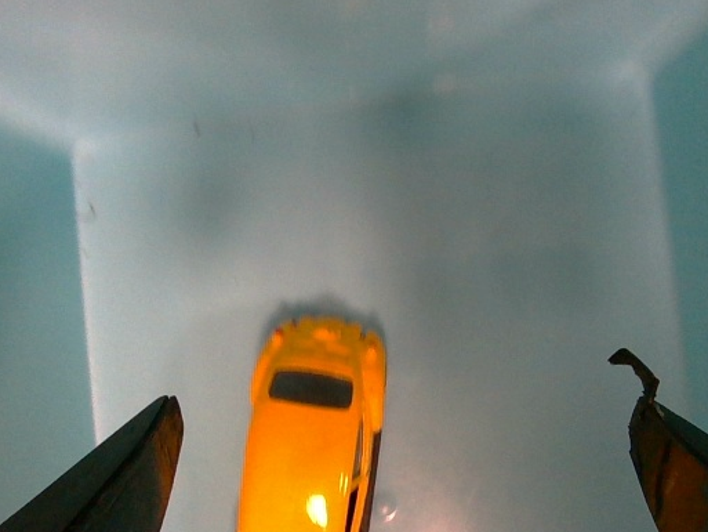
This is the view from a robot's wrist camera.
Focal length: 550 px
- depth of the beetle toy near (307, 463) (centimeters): 16.6
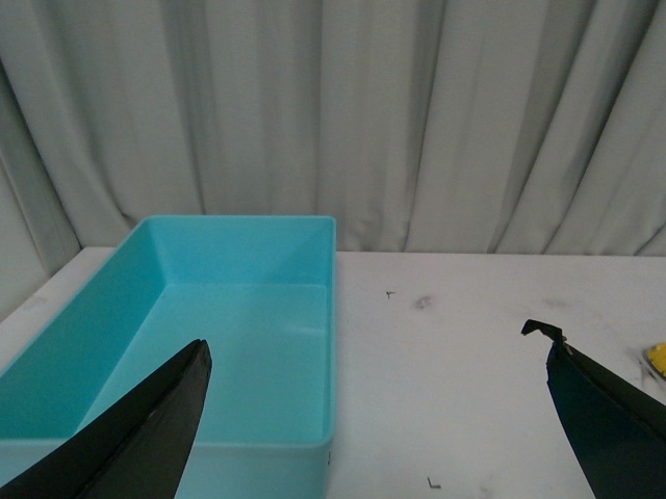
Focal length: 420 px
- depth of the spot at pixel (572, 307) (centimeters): 53.7
